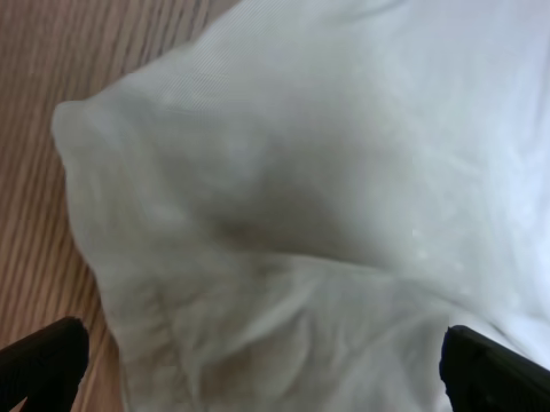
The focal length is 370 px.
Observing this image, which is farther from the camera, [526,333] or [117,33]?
[526,333]

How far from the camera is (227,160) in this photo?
0.155 metres

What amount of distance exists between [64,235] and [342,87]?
0.440 feet

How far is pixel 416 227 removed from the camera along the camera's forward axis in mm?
161

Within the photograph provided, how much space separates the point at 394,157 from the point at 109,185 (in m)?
0.121

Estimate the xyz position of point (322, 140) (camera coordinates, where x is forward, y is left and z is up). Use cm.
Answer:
(15.4, -1.9, 2.7)

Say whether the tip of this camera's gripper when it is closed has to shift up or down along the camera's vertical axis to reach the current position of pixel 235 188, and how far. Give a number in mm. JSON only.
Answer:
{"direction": "up", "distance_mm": 42}

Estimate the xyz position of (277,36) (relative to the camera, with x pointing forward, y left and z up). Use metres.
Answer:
(0.146, -0.001, 0.067)

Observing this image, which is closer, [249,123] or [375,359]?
[249,123]

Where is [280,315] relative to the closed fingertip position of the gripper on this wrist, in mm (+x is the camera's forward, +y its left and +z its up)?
(73, -5, -15)

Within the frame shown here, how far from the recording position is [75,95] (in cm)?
15.0

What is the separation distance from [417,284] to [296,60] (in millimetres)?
109

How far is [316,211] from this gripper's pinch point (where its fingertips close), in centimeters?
7.5

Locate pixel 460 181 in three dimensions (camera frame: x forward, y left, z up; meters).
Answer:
(0.157, -0.078, 0.010)

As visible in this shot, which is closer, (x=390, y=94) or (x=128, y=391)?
(x=390, y=94)

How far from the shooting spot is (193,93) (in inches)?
5.89

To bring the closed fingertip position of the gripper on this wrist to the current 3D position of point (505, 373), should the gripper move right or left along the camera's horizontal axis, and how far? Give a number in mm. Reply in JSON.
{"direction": "right", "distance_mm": 47}

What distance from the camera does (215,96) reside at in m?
0.150

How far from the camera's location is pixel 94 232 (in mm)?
161

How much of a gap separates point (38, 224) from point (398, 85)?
0.536ft

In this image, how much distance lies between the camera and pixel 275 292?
16.6 centimetres

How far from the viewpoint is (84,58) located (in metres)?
0.147

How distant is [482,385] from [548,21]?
0.142 m

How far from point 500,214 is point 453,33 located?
0.253 ft

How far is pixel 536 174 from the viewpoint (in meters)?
0.157
